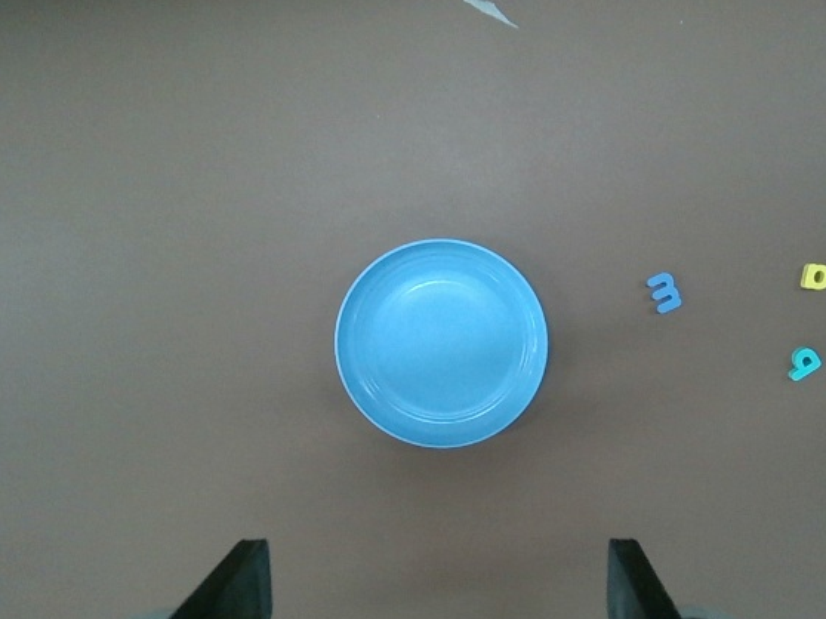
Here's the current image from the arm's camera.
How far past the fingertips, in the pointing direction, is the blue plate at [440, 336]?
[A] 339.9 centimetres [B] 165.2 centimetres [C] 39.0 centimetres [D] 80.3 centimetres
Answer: C
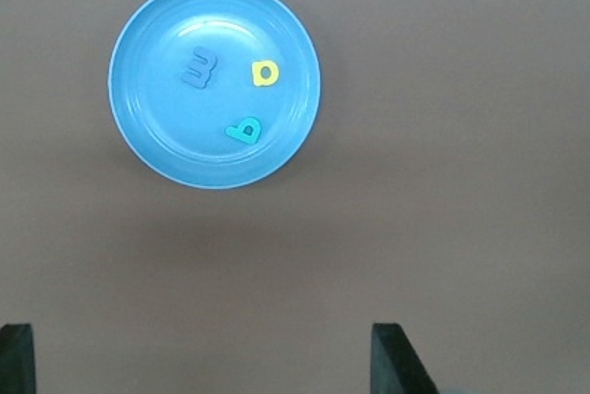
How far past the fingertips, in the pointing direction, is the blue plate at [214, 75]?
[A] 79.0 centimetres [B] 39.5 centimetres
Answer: B
